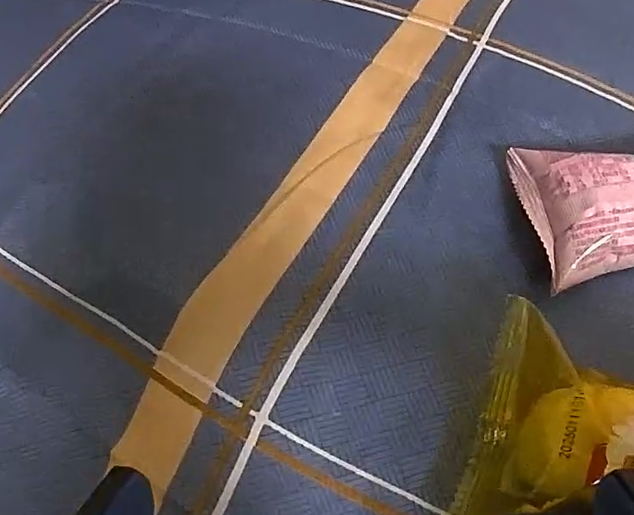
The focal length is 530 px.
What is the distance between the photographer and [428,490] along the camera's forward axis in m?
0.161

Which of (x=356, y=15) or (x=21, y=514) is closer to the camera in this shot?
(x=21, y=514)

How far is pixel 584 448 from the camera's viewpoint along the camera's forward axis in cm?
12.4

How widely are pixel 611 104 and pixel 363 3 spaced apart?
0.153 meters

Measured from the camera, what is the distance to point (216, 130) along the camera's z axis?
0.245 m

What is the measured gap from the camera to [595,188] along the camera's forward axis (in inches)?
7.08

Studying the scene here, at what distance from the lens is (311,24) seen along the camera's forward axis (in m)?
0.284

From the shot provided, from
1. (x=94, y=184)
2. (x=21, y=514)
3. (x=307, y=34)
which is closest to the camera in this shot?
(x=21, y=514)

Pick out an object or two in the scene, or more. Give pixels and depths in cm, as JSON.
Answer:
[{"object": "pink packet", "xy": [621, 212], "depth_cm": 17.6}, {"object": "yellow bread packet", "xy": [614, 445], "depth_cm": 11.9}]

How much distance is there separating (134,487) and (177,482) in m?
0.080

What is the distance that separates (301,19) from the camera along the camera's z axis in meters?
0.286

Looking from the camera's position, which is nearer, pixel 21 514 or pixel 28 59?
pixel 21 514

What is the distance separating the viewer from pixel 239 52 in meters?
0.274

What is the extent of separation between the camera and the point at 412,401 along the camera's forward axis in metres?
0.177

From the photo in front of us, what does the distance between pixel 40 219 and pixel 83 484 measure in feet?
0.411

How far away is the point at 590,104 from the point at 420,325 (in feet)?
0.521

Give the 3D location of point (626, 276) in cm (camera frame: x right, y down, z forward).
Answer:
(12.9, 0.5, 19.5)

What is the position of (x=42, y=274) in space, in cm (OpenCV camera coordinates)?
(-12.2, 0.4, 21.3)
